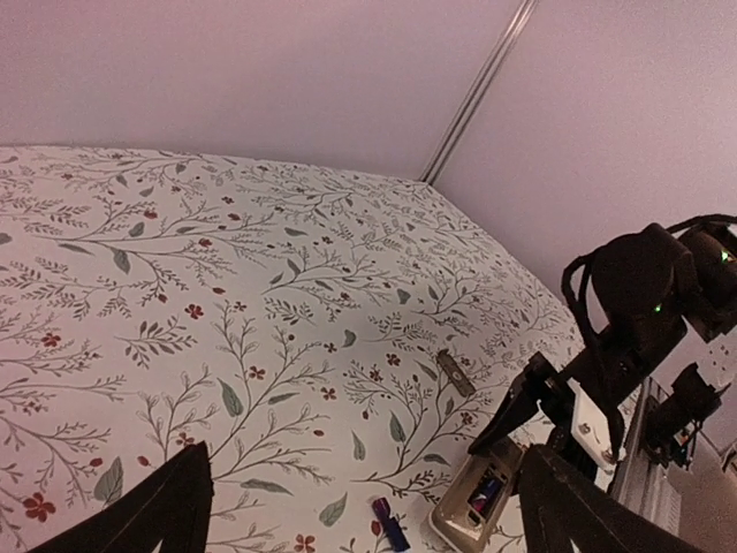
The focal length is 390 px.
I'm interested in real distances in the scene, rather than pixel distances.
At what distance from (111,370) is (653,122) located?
3.161ft

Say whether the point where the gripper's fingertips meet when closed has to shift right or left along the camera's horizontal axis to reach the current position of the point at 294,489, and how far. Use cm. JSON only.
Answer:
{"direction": "left", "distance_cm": 4.8}

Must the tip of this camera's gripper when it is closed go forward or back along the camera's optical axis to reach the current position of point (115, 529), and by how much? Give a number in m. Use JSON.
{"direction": "back", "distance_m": 0.042}

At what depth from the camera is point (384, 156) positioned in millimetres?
864

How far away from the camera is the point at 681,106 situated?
0.584 m

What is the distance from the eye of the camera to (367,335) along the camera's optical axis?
1.319 feet

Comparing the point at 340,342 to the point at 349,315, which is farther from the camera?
the point at 349,315

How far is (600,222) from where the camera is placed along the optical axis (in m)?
0.743

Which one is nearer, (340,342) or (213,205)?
(340,342)

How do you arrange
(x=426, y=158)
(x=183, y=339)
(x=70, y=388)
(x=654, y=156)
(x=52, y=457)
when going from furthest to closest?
(x=426, y=158) → (x=654, y=156) → (x=183, y=339) → (x=70, y=388) → (x=52, y=457)

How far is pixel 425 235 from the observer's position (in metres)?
0.689

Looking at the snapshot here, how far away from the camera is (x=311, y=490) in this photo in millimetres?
240

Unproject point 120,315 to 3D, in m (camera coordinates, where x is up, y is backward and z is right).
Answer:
(-0.035, -0.274, -0.198)

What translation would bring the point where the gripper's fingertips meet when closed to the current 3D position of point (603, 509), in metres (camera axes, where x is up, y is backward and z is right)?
(0.005, 0.036, 0.047)

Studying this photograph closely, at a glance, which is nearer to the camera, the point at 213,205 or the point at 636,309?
the point at 636,309

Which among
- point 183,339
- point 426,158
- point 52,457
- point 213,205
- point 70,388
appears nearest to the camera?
point 52,457

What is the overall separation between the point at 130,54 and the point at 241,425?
46.6 cm

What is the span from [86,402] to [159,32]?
17.70 inches

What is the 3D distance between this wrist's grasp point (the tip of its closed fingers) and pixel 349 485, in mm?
191

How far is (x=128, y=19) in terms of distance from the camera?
1.173 feet

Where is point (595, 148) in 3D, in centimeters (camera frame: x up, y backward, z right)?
(27.0, -73.2, 50.6)

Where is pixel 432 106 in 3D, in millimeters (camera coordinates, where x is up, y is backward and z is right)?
(383, -851, 156)

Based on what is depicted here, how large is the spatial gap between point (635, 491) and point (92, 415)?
58.5 cm

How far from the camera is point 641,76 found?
63.1cm

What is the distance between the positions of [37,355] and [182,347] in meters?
0.117

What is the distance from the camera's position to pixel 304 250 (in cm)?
47.4

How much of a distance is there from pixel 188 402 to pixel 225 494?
72mm
